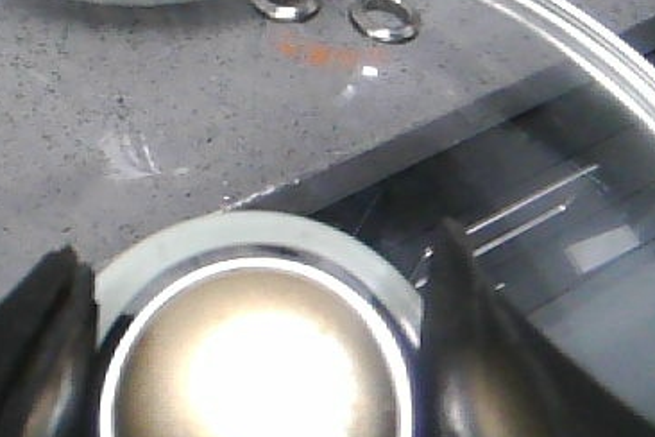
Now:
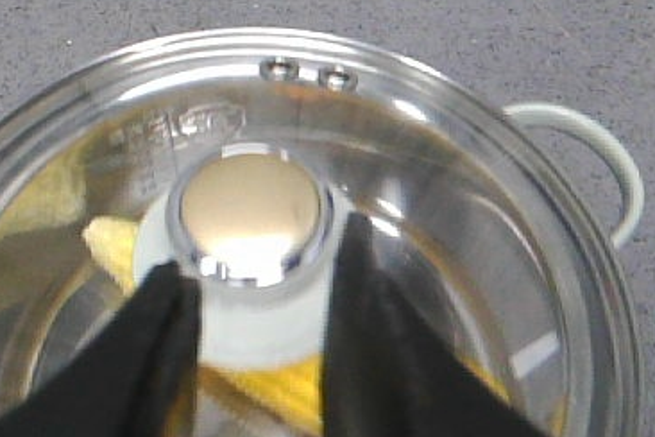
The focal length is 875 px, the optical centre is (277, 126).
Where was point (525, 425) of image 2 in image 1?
on the gripper
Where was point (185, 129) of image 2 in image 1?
out of view
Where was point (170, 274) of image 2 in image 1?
on the gripper
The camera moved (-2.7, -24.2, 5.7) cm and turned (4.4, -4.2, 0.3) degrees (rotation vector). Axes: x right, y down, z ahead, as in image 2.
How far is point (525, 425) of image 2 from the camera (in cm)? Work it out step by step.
Match in image 1: it moves with the camera, so can't triangulate
Depth: about 8.5 cm
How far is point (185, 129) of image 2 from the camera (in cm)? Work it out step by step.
Match in image 1: out of view, so can't triangulate
Depth: about 35.3 cm
